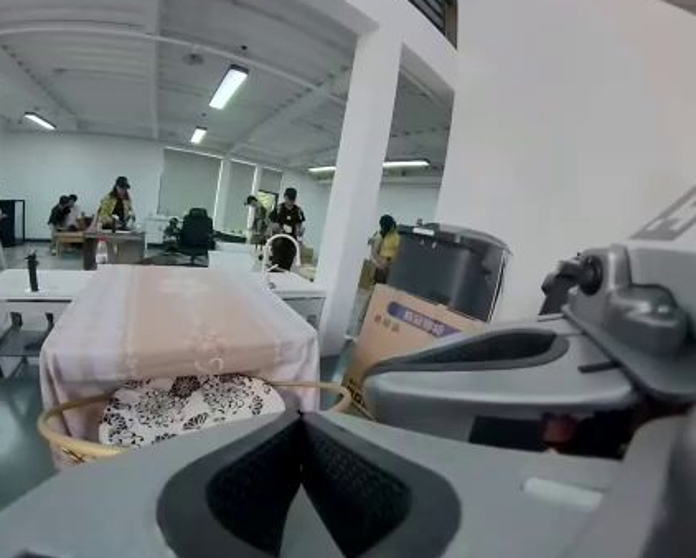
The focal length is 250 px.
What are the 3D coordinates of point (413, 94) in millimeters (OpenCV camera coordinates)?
(839, -2164, 2619)

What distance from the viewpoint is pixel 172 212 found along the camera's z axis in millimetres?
4366

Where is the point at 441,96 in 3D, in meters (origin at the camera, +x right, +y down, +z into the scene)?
(0.942, -1.724, 2.089)

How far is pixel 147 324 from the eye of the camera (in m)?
0.437

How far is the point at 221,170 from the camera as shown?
463.1cm

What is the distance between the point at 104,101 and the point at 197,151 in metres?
2.133

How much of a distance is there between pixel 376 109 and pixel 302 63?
1.555 metres

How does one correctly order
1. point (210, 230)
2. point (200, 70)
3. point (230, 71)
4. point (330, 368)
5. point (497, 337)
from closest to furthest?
point (497, 337), point (330, 368), point (230, 71), point (200, 70), point (210, 230)

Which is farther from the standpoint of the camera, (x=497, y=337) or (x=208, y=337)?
(x=208, y=337)

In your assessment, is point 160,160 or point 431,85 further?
point 160,160

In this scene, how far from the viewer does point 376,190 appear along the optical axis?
163.5cm

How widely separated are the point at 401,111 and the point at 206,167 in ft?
13.155

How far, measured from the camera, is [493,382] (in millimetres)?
73

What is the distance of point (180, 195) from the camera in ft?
14.390

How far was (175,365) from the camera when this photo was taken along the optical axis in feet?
1.310

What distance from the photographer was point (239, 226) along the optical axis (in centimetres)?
502.2

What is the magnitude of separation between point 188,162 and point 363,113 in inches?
182.80

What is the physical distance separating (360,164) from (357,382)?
129.5 centimetres

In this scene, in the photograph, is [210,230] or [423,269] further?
[210,230]

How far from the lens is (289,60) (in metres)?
2.129

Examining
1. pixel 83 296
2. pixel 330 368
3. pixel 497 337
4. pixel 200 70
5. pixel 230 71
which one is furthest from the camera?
pixel 200 70

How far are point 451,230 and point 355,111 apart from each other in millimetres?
1008

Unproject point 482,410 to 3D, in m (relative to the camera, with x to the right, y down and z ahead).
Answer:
(0.042, 0.038, 0.067)
